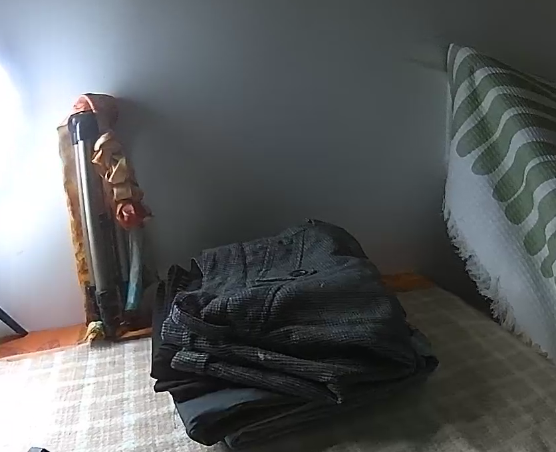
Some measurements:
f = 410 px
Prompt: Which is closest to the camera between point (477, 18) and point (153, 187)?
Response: point (153, 187)

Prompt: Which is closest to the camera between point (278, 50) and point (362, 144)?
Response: point (278, 50)

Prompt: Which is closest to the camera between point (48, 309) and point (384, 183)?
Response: point (48, 309)

